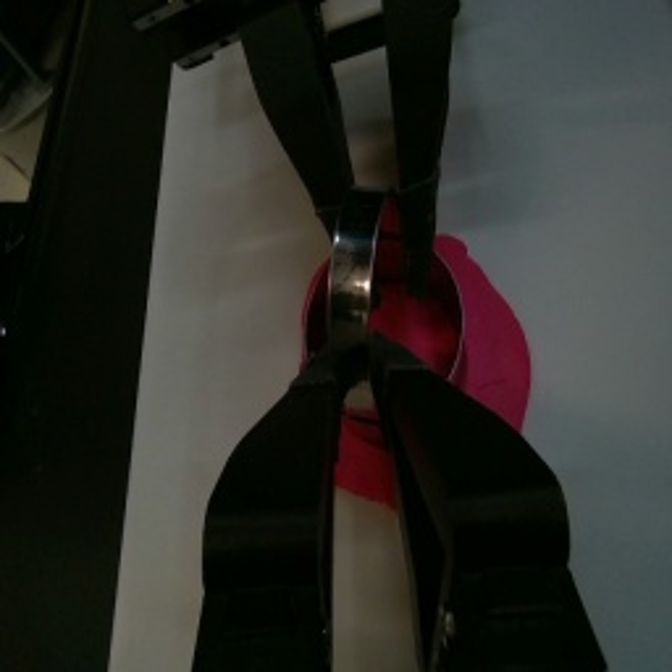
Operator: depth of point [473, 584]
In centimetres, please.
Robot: 7.0 centimetres
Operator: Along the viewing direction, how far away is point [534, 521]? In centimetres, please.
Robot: 7.0 centimetres
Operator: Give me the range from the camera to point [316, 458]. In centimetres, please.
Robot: 8.6 centimetres
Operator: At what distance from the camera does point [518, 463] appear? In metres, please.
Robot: 0.078 metres
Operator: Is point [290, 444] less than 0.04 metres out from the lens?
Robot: no
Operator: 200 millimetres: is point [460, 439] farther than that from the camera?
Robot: no
